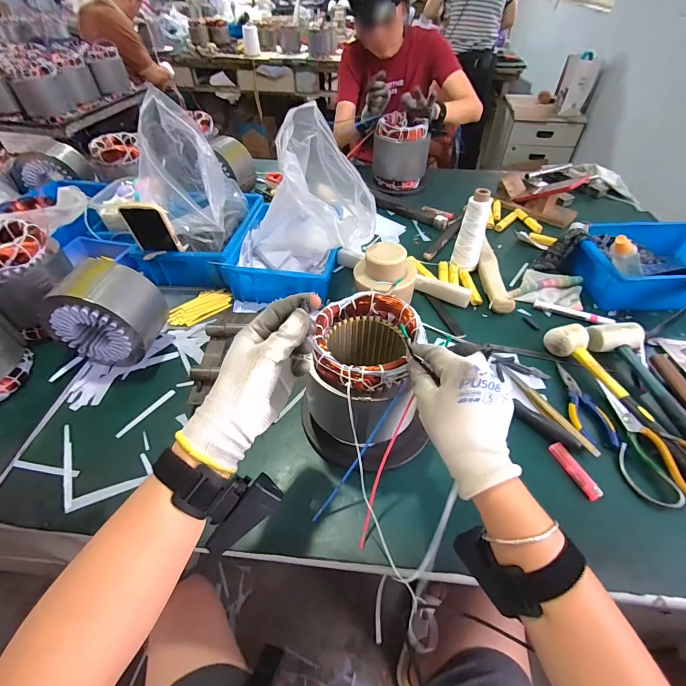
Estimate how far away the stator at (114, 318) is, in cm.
56.9
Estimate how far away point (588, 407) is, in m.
0.540
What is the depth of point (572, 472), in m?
0.477
